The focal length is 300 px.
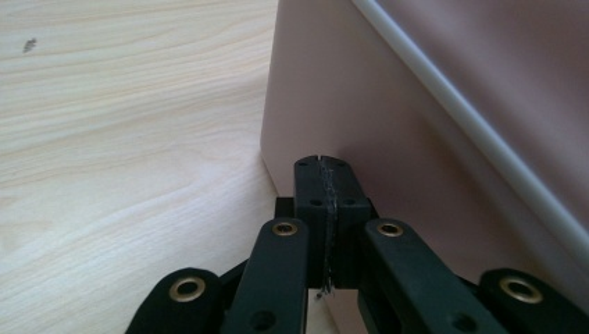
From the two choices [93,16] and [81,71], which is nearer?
[81,71]

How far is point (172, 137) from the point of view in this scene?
191mm

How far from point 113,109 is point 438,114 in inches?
7.75

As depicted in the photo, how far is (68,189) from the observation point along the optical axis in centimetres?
16.0

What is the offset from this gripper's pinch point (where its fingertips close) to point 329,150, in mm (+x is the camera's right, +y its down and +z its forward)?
(4, -14, 4)

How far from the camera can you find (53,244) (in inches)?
5.70

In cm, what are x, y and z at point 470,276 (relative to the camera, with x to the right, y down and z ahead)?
(4.4, 2.7, 7.5)

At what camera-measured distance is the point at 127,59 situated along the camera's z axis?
0.220 metres

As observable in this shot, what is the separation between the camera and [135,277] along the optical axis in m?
0.144

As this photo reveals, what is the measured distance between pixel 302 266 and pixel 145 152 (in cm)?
15.4

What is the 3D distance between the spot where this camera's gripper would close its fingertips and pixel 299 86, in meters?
0.044

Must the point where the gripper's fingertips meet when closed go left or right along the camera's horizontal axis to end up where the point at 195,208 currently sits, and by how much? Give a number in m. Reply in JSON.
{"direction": "left", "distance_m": 0.065}

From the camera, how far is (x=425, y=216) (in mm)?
81

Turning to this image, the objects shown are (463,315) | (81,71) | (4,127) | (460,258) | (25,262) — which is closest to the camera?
(463,315)

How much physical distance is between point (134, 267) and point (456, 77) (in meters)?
0.155

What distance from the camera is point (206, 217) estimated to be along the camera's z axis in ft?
0.547

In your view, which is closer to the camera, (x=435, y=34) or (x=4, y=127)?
(x=435, y=34)

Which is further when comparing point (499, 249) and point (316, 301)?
point (316, 301)

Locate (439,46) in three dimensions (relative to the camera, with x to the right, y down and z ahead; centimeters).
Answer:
(3.3, -2.7, 6.8)

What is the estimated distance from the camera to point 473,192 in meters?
0.068

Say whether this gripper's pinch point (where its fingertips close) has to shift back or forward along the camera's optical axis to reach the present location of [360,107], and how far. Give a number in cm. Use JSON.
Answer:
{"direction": "back", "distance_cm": 2.3}

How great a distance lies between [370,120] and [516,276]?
5.1 cm

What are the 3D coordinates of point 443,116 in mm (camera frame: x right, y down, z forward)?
(34, -12, 69)

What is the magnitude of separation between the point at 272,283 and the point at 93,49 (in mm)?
242

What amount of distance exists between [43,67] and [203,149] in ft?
0.412

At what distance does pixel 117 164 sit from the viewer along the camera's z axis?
0.174 m

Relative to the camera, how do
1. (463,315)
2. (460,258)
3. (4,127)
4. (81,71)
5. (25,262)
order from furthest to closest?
(81,71) → (4,127) → (25,262) → (460,258) → (463,315)
